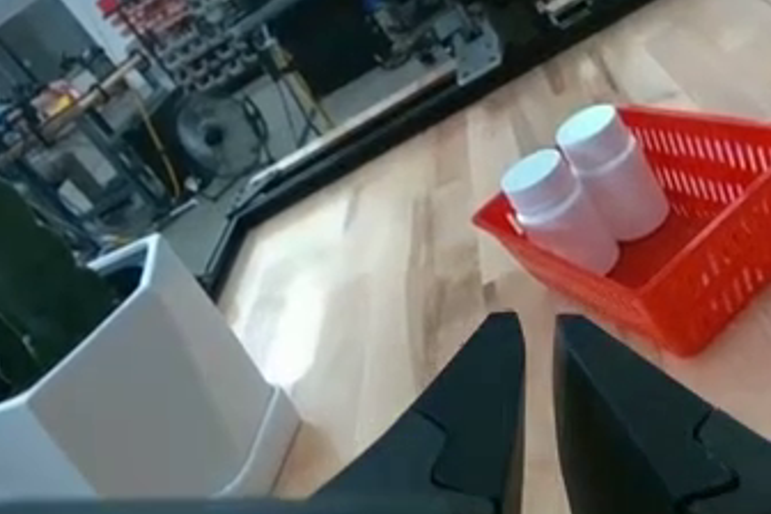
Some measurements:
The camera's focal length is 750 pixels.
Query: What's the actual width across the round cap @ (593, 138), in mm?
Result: 34 millimetres wide.
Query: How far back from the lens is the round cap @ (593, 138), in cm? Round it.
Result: I'd estimate 40 centimetres.
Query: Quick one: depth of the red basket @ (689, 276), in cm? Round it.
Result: 32 centimetres.
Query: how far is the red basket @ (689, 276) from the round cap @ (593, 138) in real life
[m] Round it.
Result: I get 0.10 metres.
